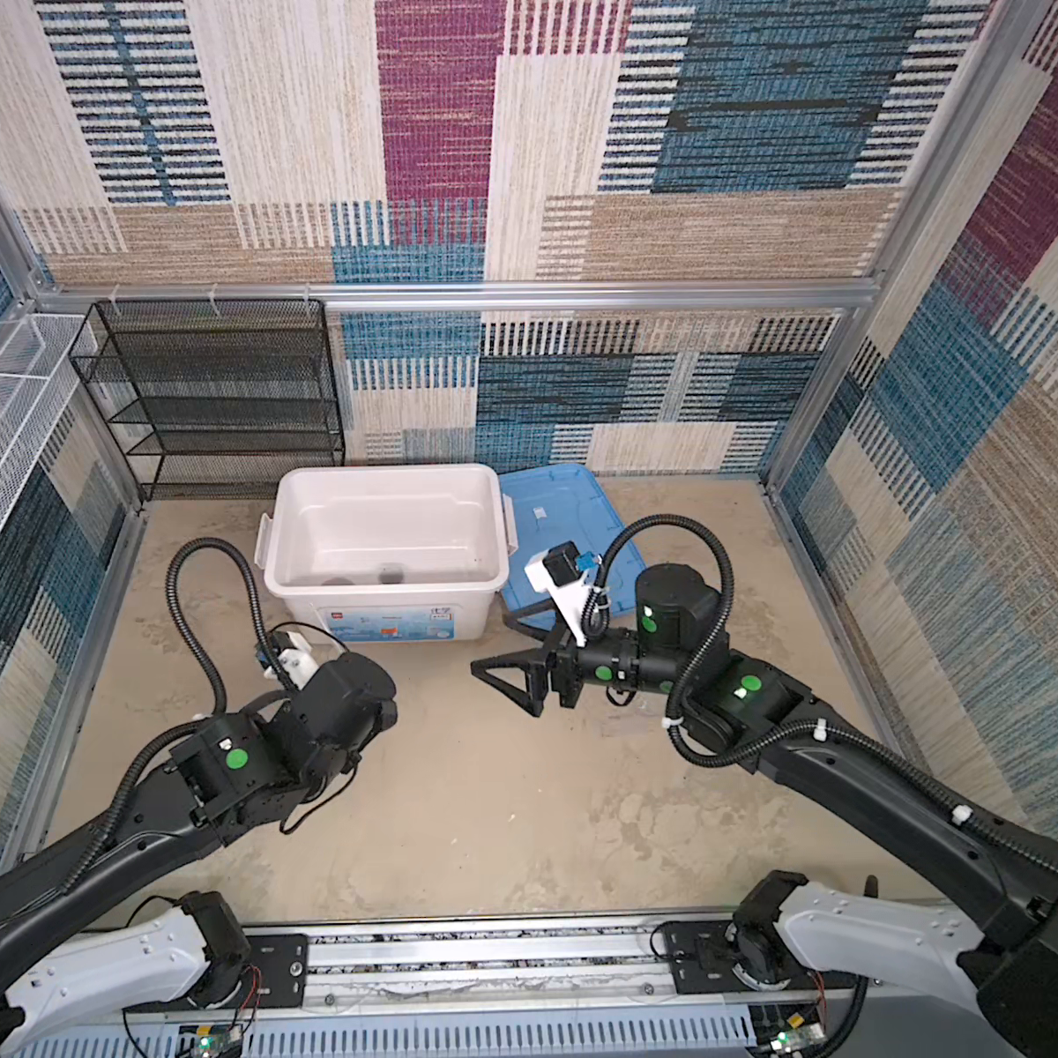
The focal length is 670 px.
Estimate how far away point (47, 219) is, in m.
0.888
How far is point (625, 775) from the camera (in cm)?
88.9
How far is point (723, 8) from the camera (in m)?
0.734
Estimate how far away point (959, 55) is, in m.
0.781
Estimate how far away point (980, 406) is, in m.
0.810
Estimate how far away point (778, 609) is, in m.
1.062
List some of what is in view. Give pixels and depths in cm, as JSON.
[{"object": "clear plastic pipette", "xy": [384, 758], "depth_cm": 90.3}, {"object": "black wire shelf rack", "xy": [197, 398], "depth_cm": 112.2}]
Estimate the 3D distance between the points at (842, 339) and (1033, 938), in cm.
90.2
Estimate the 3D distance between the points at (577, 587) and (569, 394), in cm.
62.3
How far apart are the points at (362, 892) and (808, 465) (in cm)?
101.6
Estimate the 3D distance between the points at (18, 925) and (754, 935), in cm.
64.0
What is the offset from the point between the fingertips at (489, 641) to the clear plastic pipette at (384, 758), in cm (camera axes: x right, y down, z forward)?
-12.4, 18.6, 20.2
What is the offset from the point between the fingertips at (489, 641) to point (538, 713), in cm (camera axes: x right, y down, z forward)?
3.9, 5.8, -7.1
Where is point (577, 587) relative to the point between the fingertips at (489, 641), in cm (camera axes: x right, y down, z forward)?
7.3, -6.1, -8.3
